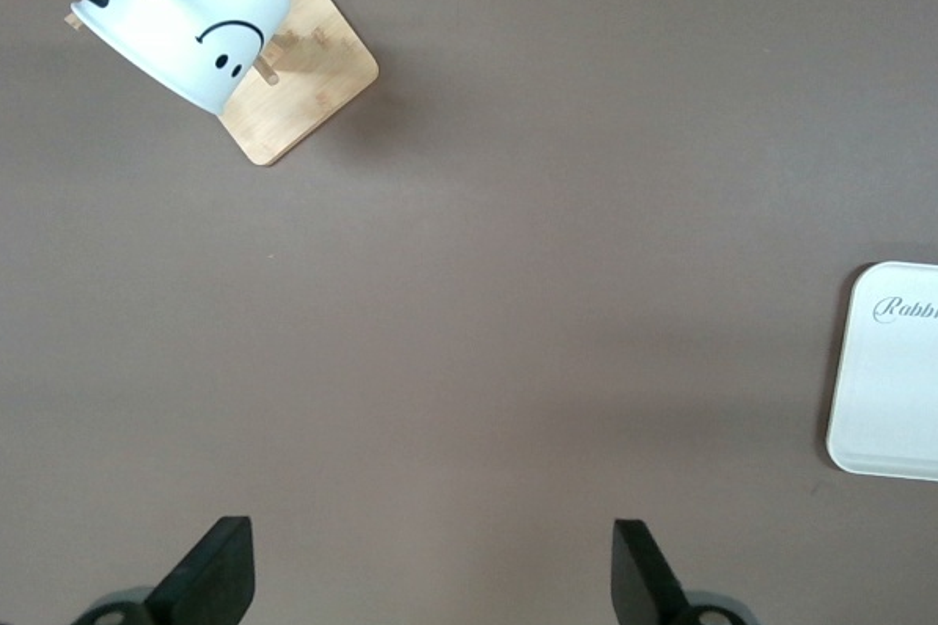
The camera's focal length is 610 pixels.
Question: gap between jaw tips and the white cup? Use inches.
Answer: 12.2 inches

